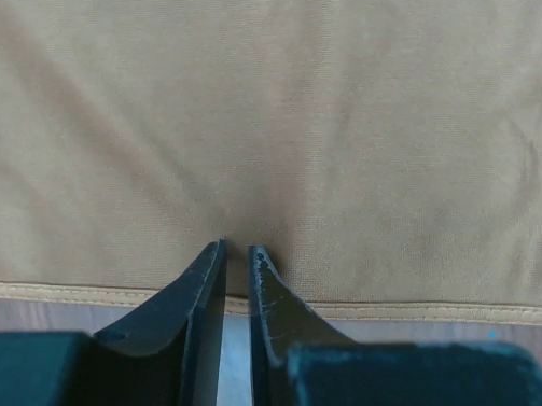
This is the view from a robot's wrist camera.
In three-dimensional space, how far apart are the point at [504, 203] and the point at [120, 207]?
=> 13.5cm or so.
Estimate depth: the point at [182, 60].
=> I'd estimate 14.1cm.
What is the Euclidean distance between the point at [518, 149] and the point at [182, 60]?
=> roughly 11.7cm
